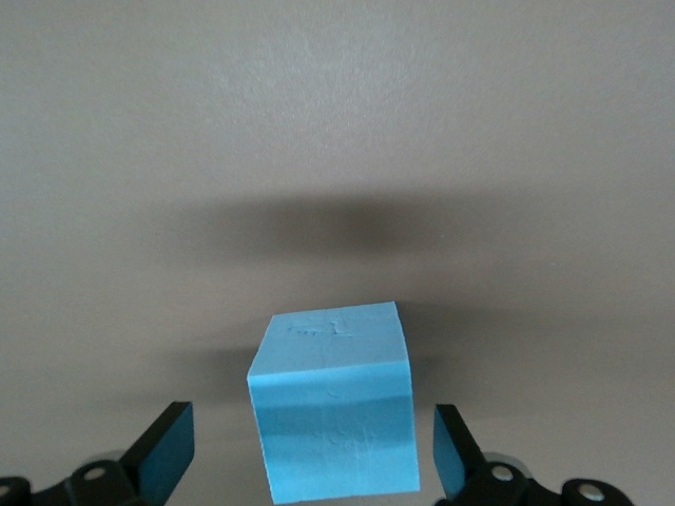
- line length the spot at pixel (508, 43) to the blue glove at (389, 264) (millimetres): Not in this picture
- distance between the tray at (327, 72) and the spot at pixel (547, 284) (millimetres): No tray visible
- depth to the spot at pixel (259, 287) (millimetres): 189
